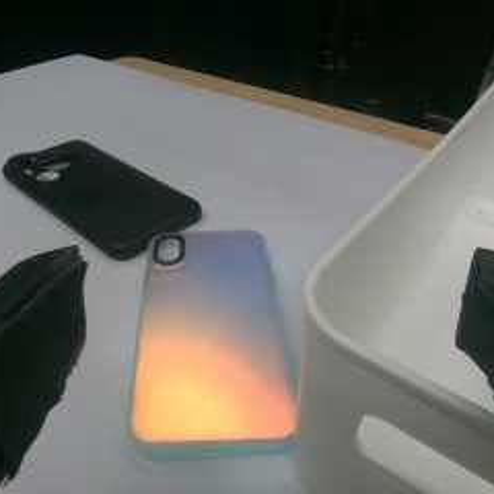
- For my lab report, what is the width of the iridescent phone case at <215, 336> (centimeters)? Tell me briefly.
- Around 7.3 cm, I'd say.
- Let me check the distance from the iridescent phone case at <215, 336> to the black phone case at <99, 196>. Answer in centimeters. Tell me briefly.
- It's about 15.0 cm.
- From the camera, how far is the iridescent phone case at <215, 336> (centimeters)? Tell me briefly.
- Looks like 23.0 cm.
